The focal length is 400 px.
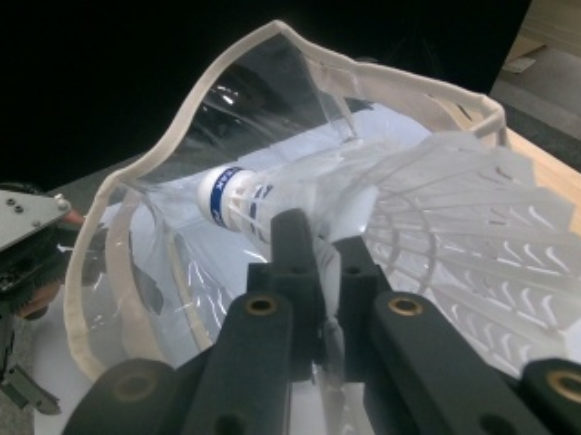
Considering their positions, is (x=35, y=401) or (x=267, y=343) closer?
(x=267, y=343)

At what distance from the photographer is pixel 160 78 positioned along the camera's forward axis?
120.5cm

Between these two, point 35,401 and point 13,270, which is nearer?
point 35,401

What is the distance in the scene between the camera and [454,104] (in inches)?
8.91

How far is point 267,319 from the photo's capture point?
67 mm

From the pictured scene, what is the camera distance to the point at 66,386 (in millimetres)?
323

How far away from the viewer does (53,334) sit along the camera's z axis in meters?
0.36

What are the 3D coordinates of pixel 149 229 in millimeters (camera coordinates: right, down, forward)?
(-140, 12, 387)

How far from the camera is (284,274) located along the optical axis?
8.0 centimetres

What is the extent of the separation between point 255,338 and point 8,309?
0.872ft

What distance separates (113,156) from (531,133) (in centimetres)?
153.0

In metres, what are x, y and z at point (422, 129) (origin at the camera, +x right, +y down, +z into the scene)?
(0.165, -0.111, 0.504)

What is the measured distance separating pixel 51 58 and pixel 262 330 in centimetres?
123.4

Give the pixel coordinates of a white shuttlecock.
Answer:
[398,212]

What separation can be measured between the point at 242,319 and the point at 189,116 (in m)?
0.24

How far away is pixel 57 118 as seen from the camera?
1.14 meters

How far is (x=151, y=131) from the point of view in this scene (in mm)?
1315

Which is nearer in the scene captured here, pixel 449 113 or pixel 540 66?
pixel 449 113
